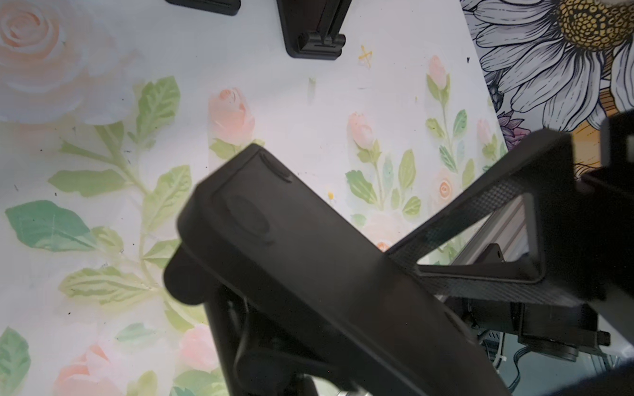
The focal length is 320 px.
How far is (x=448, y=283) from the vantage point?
0.451 ft

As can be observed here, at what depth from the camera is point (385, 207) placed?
0.400 meters

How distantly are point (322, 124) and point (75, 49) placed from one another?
227 mm

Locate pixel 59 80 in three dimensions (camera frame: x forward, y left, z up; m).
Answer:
(0.222, 0.186, 0.079)

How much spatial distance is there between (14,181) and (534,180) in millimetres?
291

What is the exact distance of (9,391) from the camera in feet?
0.602

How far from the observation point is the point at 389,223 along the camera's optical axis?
401 millimetres

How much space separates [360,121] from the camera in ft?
1.290

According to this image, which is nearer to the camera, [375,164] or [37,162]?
[37,162]

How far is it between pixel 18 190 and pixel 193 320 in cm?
14.9

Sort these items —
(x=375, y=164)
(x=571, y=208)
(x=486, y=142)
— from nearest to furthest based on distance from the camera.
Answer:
1. (x=571, y=208)
2. (x=375, y=164)
3. (x=486, y=142)

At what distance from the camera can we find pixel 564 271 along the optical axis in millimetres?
128

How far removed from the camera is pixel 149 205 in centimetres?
24.6

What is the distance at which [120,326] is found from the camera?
0.732 ft

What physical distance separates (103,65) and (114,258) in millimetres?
139

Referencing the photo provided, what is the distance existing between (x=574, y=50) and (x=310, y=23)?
0.449 metres

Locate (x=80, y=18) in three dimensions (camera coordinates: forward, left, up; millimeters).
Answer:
(235, 179, 126)

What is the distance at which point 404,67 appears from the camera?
1.486 feet

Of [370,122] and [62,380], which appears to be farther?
[370,122]

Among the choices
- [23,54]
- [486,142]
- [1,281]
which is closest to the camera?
[1,281]

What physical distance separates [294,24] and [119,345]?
32.2cm

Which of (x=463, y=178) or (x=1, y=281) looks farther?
(x=463, y=178)

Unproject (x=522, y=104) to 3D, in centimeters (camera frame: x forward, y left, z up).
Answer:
(61.9, -36.8, 15.7)
